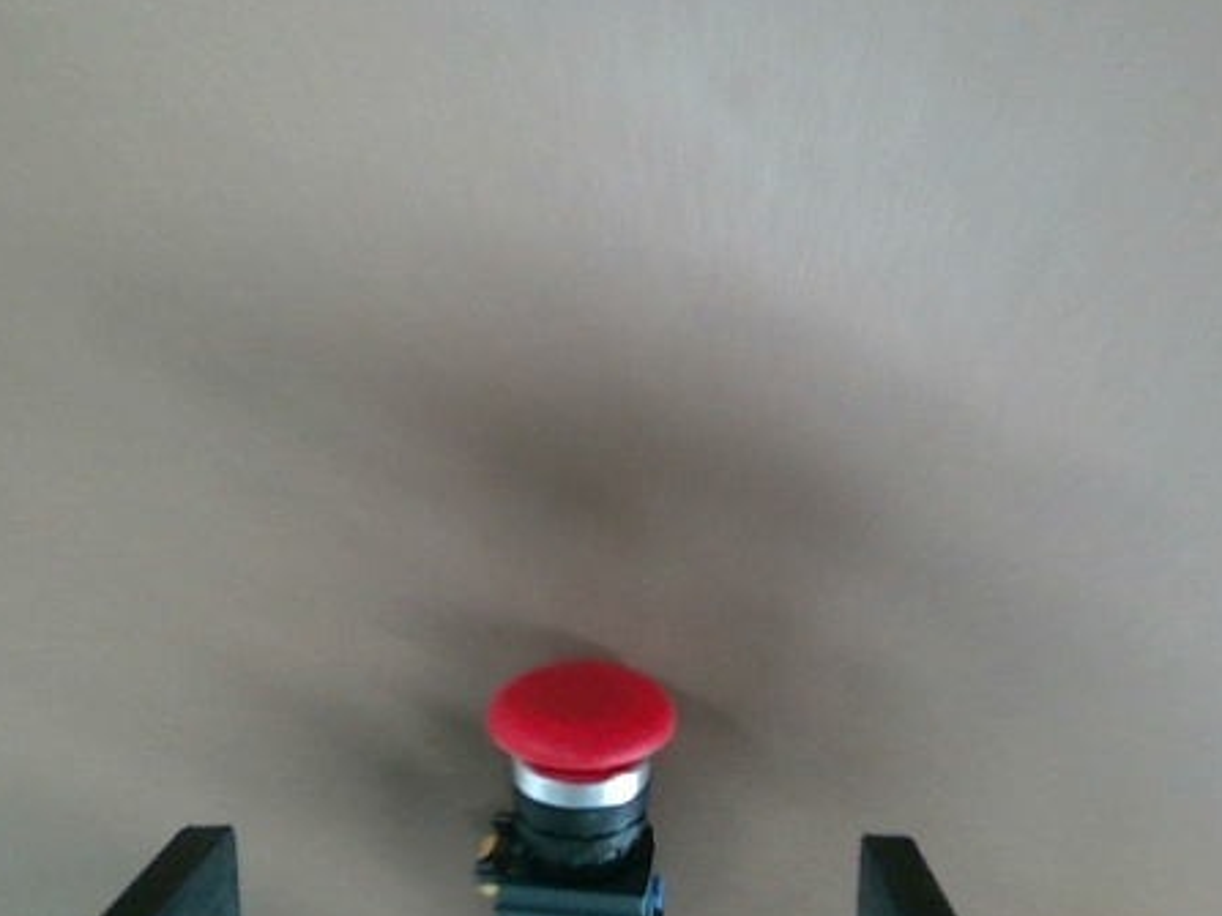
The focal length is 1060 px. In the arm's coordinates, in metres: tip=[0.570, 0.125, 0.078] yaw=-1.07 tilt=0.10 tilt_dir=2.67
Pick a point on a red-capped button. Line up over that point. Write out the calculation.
Red-capped button: pixel (580, 854)
Where the gripper would land: (589, 738)
Gap right in the picture ≈ -0.002 m
Gap up in the picture ≈ -0.026 m
Picture right, in the arm's axes = (cos(yaw), sin(yaw)) = (cos(-1.07), sin(-1.07)) = (0.480, -0.877)
Picture up, in the arm's axes = (-sin(yaw), cos(yaw)) = (0.877, 0.480)
Move = gap right · picture right + gap up · picture up = -0.002 · (0.480, -0.877) + (-0.026) · (0.877, 0.480) = (-0.024, -0.011) m
Goal = tip + move = (0.570, 0.125) + (-0.024, -0.011) = (0.546, 0.114) m
Distance to move = √((-0.024)² + (-0.011)²) = 0.026 m
Lined up already (within 0.02 m)? 0.026 ≥ 0.02, so no
